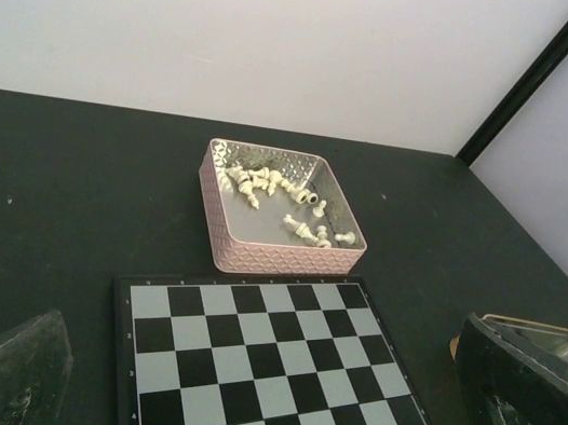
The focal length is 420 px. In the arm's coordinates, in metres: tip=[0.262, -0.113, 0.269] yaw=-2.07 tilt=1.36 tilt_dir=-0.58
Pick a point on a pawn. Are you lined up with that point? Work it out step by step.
Pawn: pixel (350, 238)
Going straight down, the gripper lands: below the picture
Offset right in the picture ≈ 0.191 m
Offset up in the picture ≈ 0.312 m
Picture right, in the arm's axes = (cos(yaw), sin(yaw)) = (cos(-2.07), sin(-2.07)) = (-0.479, -0.878)
Picture up, in the arm's axes = (-sin(yaw), cos(yaw)) = (0.878, -0.479)
Move = offset right × picture right + offset up × picture up = 0.191 × (-0.479, -0.878) + 0.312 × (0.878, -0.479) = (0.182, -0.317) m
Target = tip + move = (0.262, -0.113) + (0.182, -0.317) = (0.444, -0.430) m
Distance to move = √(0.182² + (-0.317)²) = 0.366 m
Lined up (within 0.02 m)? 0.366 ≥ 0.02, so no
